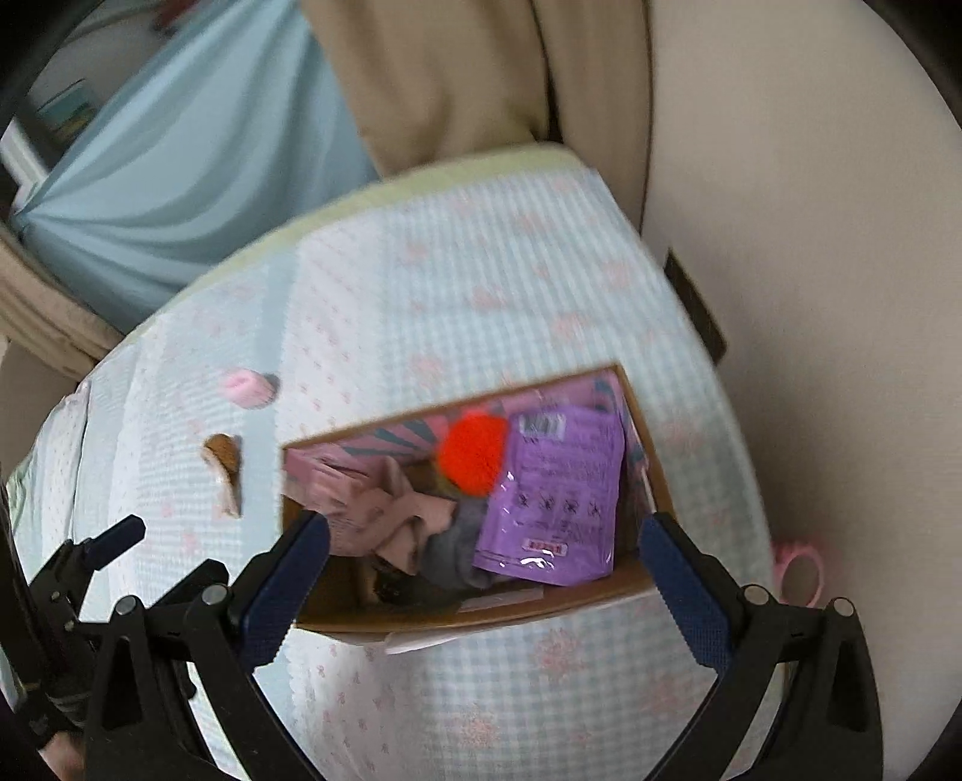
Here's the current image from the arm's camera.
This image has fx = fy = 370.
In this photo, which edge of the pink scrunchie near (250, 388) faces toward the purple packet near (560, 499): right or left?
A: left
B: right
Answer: B
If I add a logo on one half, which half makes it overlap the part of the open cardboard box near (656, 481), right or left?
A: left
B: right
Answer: B
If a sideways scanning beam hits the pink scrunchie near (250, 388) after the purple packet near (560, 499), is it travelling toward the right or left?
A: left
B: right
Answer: A
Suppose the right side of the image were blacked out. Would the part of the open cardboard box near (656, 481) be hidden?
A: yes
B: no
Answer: A
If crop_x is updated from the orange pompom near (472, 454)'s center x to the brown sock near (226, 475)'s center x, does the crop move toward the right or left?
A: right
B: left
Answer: B
